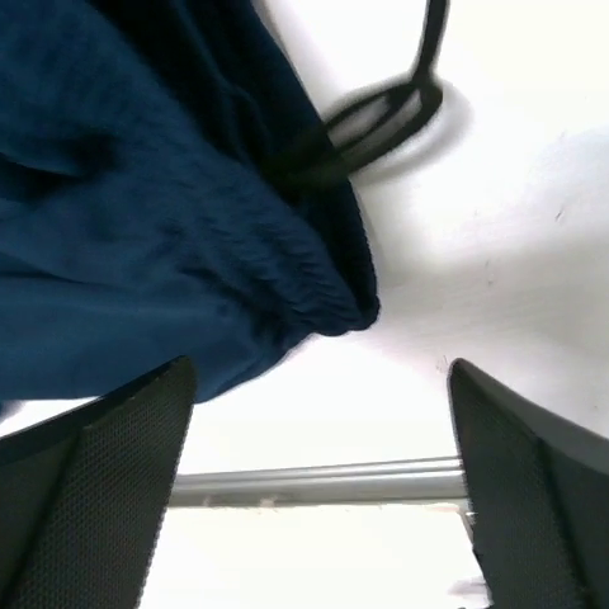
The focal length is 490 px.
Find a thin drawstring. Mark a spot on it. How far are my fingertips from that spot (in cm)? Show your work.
Where the fingertips would meet: pixel (323, 368), depth ≈ 14.9 cm
Thin drawstring: pixel (311, 165), depth ≈ 17.7 cm
Ahead = object depth - fingertip depth = 17.7 - 14.9 = 2.8 cm
Right of the fingertips ≈ -0.6 cm
Down from the fingertips ≈ -6.9 cm
Straight-line distance = √(ahead² + right² + down²) = √(2.8² + (-0.6)² + (-6.9)²) = 7.5 cm
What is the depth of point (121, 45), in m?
0.15
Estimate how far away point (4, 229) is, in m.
0.20
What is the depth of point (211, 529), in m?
0.34
